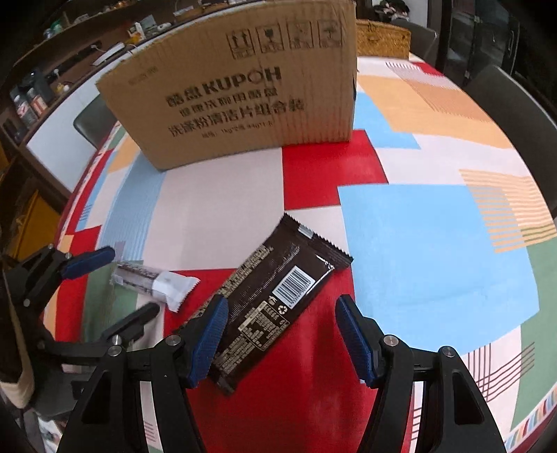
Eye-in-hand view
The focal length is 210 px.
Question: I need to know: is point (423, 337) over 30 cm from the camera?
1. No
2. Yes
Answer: 1

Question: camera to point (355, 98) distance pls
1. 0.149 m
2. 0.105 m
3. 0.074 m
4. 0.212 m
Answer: 1

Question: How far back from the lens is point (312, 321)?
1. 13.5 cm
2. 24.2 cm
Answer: 1

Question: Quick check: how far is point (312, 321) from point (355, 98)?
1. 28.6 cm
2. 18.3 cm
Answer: 2

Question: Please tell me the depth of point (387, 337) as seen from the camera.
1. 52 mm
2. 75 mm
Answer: 2

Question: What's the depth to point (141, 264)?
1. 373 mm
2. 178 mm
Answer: 2

